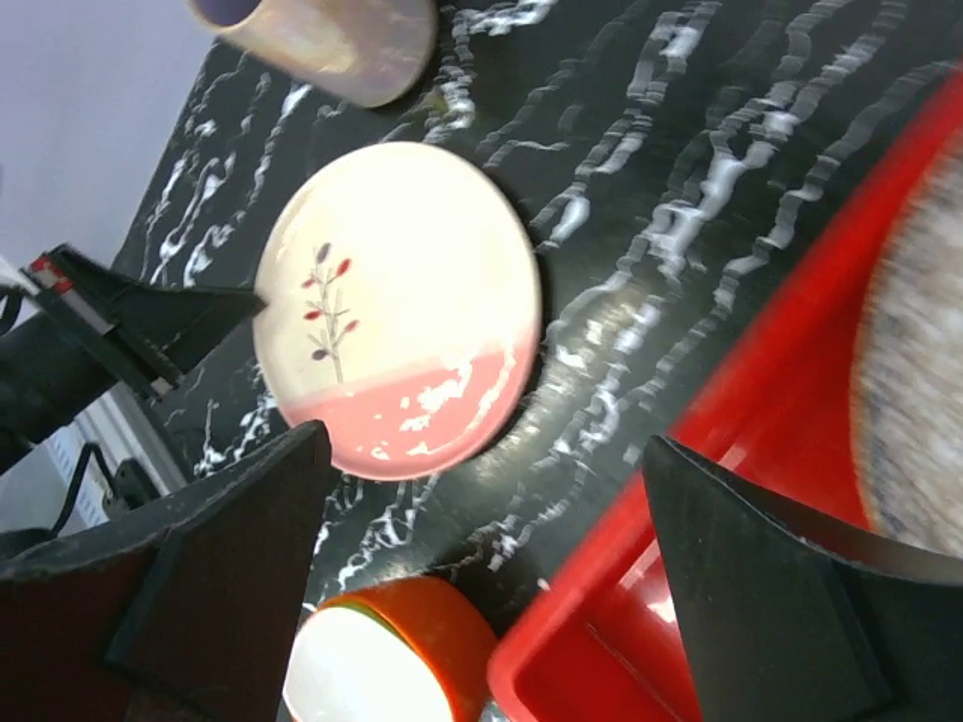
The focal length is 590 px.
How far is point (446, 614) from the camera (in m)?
0.335
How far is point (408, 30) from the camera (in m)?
0.345
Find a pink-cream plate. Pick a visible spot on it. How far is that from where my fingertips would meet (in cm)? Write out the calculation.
Where the fingertips would meet: at (480, 444), depth ≈ 14.9 cm
Pink-cream plate: at (396, 331), depth ≈ 37.8 cm
Forward = object depth − fingertip depth = 37.8 − 14.9 = 22.9 cm
Right of the fingertips ≈ -5.7 cm
Down from the fingertips ≈ -4.2 cm
Straight-line distance = √(forward² + right² + down²) = √(22.9² + (-5.7)² + (-4.2)²) = 24.0 cm
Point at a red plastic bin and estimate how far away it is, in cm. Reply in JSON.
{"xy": [593, 653], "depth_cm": 30.6}
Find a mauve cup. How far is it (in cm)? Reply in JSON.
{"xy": [363, 51], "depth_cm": 33.1}
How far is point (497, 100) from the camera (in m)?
0.346
